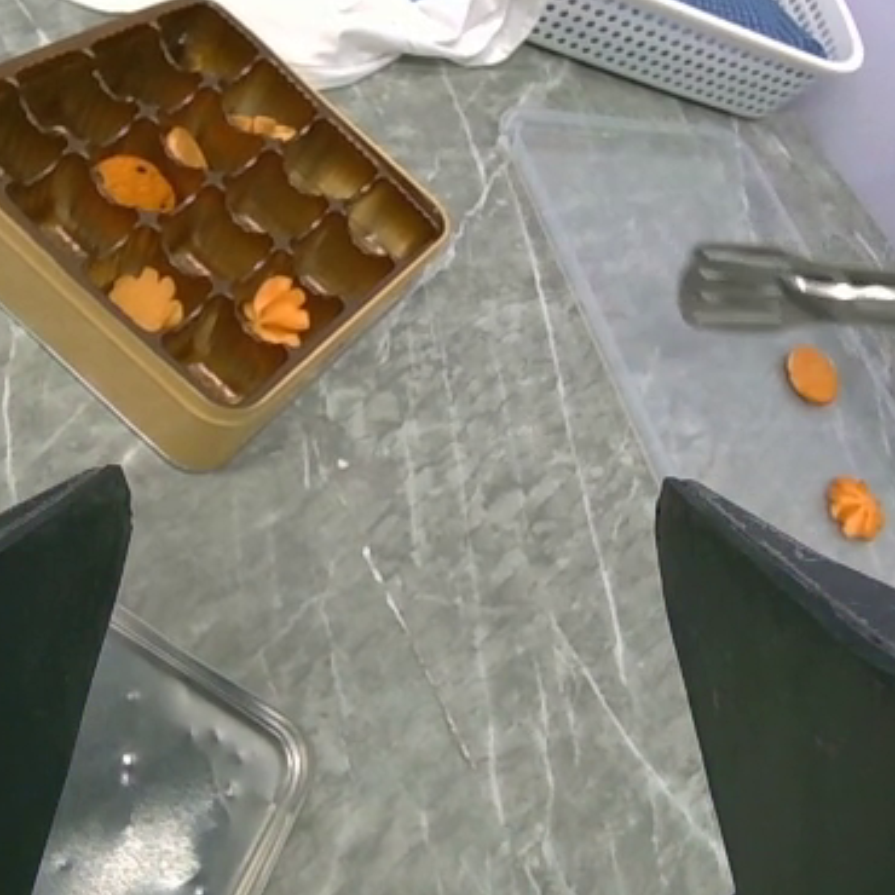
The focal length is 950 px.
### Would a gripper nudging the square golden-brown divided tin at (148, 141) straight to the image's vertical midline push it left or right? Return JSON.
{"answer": "right"}

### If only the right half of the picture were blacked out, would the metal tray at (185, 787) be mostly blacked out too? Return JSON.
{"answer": "no"}

